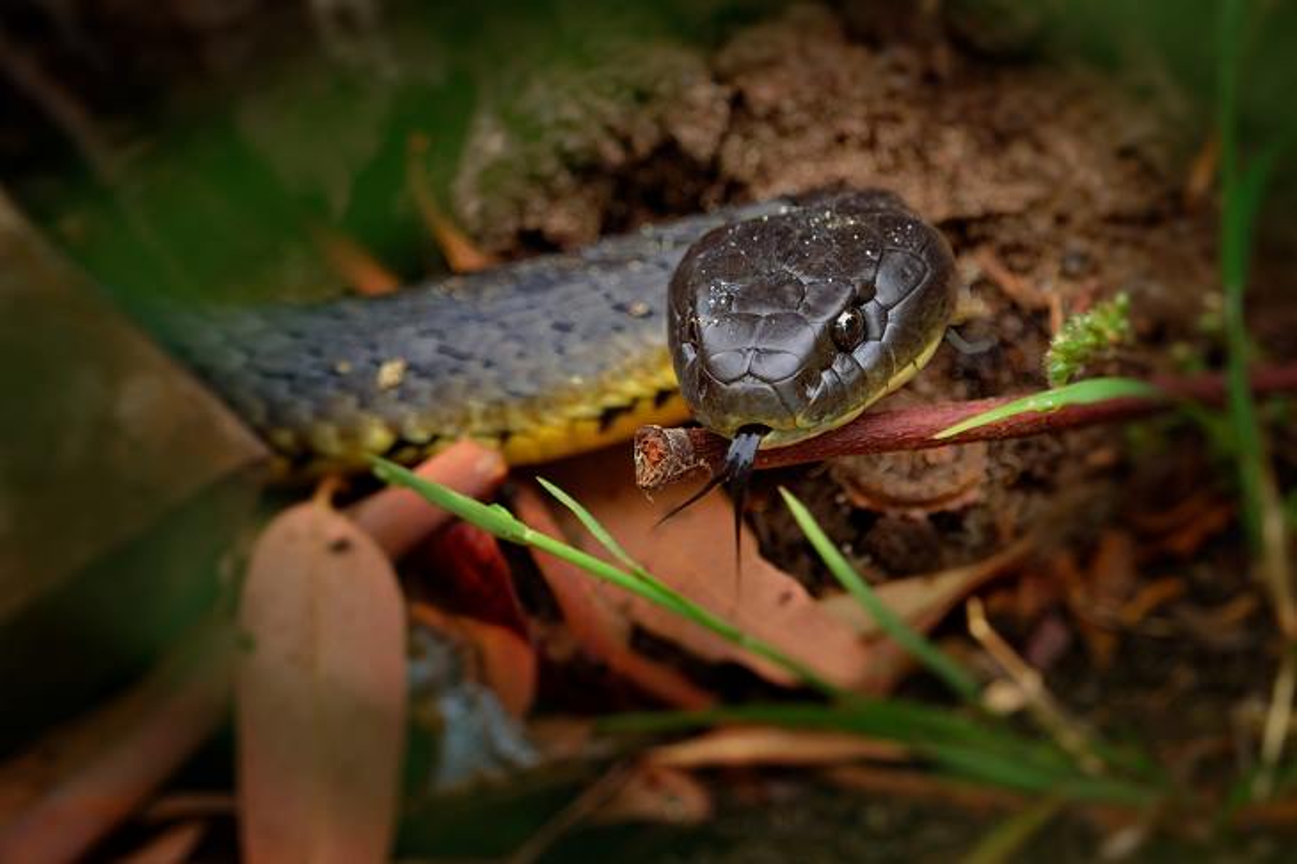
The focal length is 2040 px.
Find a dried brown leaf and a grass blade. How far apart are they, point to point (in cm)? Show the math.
Dried brown leaf: pixel (709, 576), depth ≈ 20.3 cm
Grass blade: pixel (596, 568), depth ≈ 20.4 cm
Difference in the image plane ≈ 1.1 cm
Depth difference = 20.4 - 20.3 = 0.1 cm
Total distance = √(difference in the image plane² + depth difference²) = √(1.1² + 0.1²) = 1.1 cm
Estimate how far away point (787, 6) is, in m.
0.266
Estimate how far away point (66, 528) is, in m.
0.261
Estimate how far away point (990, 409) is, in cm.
19.3
